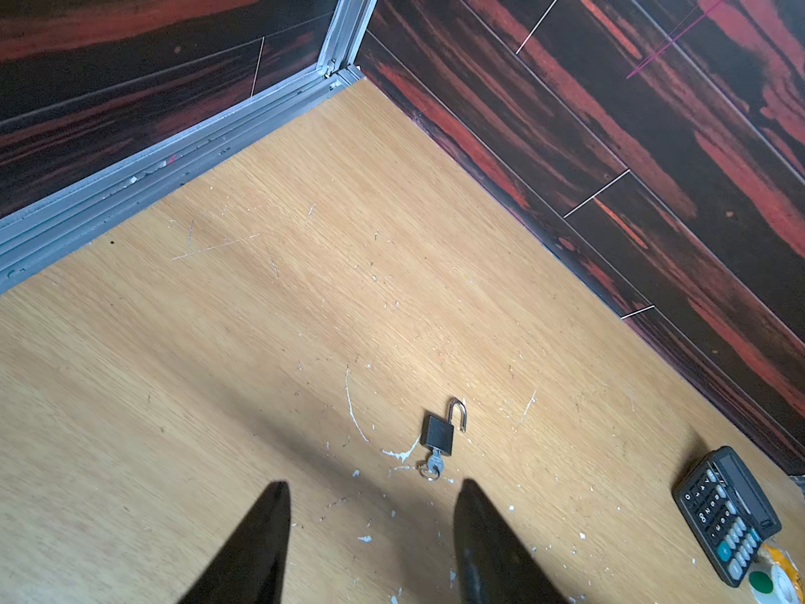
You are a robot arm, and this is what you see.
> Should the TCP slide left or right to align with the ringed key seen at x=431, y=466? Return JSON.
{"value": "right"}
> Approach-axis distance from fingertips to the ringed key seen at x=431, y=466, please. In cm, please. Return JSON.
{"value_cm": 16.4}
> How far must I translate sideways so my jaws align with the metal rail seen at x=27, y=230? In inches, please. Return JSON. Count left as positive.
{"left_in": 11.1}
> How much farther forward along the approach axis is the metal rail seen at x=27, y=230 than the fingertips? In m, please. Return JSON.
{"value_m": 0.221}
